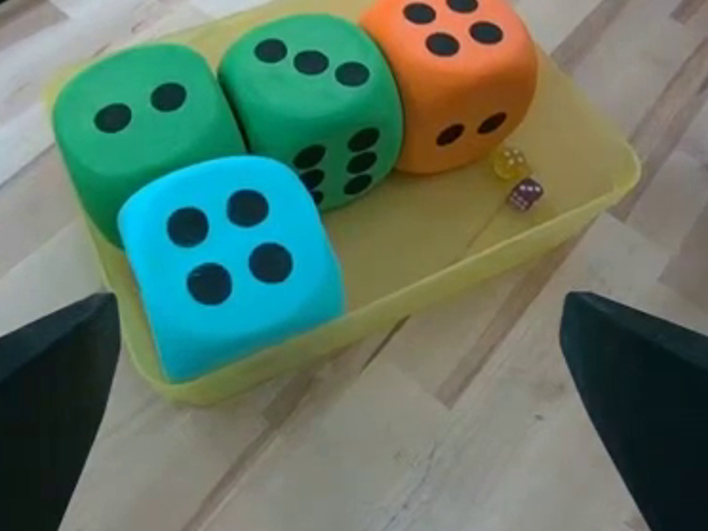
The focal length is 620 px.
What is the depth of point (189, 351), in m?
0.235
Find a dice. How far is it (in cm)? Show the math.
Pixel: (231, 255)
Endpoints: (140, 291), (320, 223)
Size in the image = √((320 - 140)² + (291 - 223)²) = 192 px
Actual size ≈ 7.6 cm
Distance from the camera = focal length × actual size / size in the image = 620 × 7.6 / 192 = 24.5 cm
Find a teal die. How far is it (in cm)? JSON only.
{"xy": [307, 78], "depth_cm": 29.7}
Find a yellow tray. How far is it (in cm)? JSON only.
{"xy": [429, 236], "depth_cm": 34.6}
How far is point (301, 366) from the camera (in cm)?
30.9
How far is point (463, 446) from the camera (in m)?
0.290
